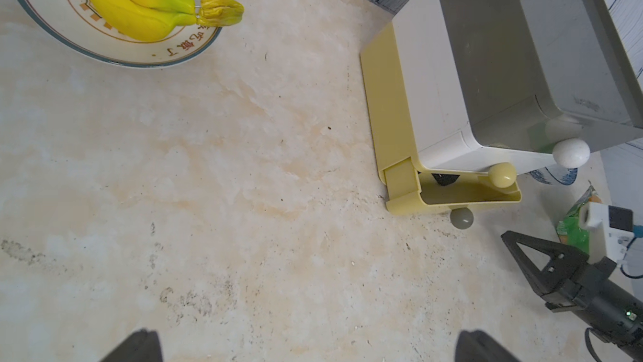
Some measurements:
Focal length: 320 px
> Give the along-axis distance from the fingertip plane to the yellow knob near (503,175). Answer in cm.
Around 23.9 centimeters to go.
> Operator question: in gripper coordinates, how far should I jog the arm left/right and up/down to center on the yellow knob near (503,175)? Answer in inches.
The gripper should go 8.8 inches to the right and 3.4 inches down.
